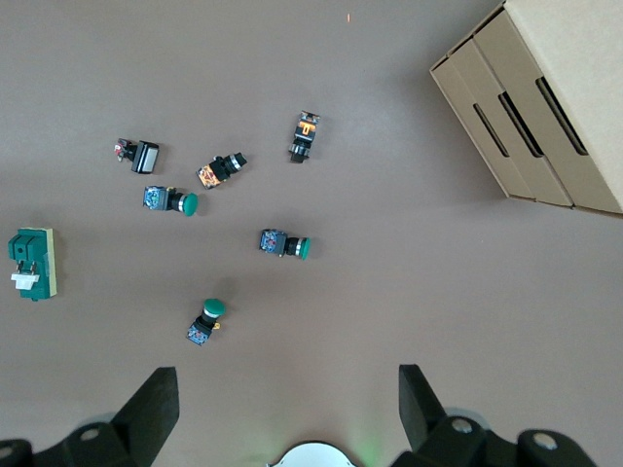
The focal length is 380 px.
How long would a straight line from the load switch at (32, 264) to the box at (545, 96) be? -> ~758 mm
dist the spot at (349, 145) to the spot at (574, 266)? -> ~431 mm
Guess how far the load switch at (32, 264) is from the lens. -> ~616 mm
The spot at (238, 198) and the spot at (79, 299): distance? -> ~345 mm
Looking at this photo, what's the depth of the spot at (105, 79)? -> ~595 mm
